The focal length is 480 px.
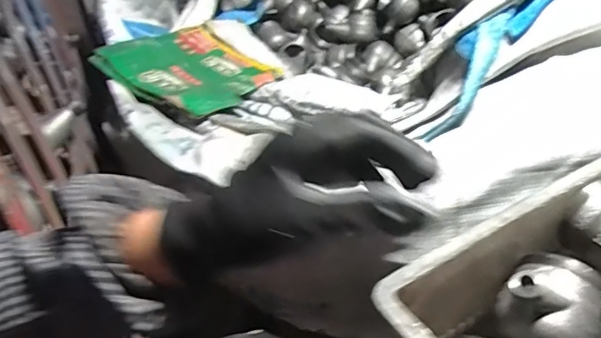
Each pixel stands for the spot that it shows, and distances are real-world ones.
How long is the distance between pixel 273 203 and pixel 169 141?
551mm

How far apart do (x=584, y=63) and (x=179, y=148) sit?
1.959ft

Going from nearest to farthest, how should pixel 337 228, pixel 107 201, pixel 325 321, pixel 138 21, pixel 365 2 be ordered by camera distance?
pixel 337 228, pixel 107 201, pixel 325 321, pixel 138 21, pixel 365 2

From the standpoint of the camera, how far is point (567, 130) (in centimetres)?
71.9

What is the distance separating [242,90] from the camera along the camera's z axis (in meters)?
0.886

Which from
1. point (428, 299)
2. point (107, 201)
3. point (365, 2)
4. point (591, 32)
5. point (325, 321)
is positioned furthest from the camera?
point (365, 2)

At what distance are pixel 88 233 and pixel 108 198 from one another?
28 millimetres

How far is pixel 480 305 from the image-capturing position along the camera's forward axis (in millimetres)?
500

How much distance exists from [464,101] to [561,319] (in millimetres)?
338

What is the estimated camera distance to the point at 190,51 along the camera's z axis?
999mm

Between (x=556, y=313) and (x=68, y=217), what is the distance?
0.380 m

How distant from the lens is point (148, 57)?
0.941 m

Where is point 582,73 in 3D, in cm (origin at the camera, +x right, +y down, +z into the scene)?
(39.2, -13.3, 67.4)

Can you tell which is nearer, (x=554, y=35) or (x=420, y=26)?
(x=554, y=35)

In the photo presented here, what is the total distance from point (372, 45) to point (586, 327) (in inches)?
36.71

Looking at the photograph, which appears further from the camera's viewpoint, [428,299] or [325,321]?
[325,321]

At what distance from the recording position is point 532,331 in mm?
409

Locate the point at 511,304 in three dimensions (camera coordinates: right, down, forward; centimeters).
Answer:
(19.0, 12.2, 43.4)

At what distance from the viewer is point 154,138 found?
2.469 ft

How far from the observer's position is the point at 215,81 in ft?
3.040

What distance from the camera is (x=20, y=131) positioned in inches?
23.73

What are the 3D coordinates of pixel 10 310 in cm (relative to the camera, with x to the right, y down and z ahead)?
(-17.3, 8.5, 29.0)

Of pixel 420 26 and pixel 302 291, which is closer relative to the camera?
pixel 302 291
